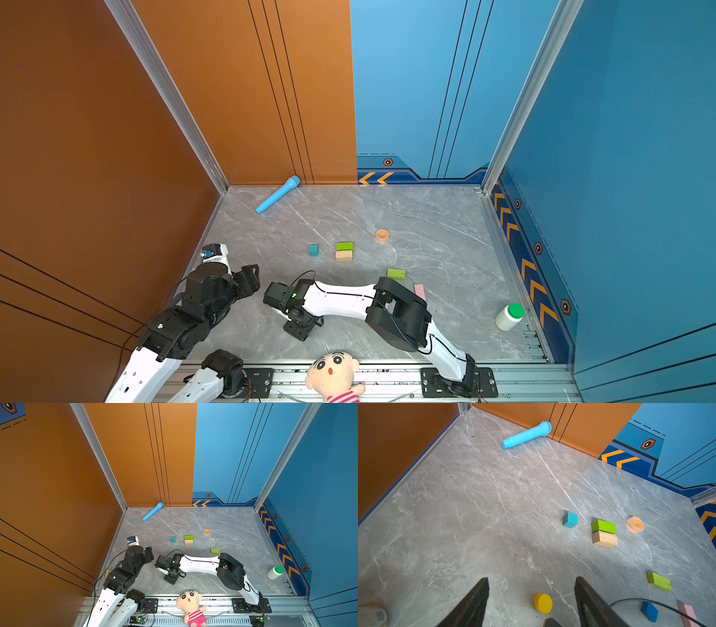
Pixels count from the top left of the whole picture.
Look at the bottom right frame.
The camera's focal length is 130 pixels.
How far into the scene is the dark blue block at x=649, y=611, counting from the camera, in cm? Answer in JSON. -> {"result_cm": 31}
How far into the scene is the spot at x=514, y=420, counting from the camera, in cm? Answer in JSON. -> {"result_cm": 53}
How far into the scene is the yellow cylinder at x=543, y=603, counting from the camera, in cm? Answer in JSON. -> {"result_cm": 24}
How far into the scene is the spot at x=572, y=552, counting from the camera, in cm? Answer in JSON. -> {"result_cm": 34}
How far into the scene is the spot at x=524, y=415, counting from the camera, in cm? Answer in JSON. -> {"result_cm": 52}
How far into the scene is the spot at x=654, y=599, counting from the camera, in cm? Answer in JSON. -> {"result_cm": 35}
